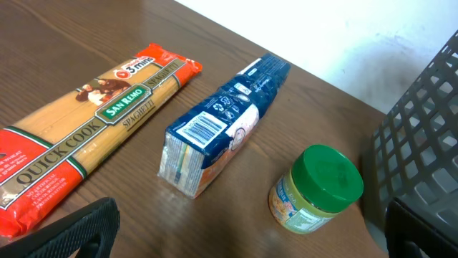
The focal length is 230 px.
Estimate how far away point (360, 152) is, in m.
0.416
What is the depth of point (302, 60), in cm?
57.5
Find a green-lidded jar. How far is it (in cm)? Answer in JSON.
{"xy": [313, 192], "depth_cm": 21.5}
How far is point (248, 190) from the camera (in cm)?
28.3
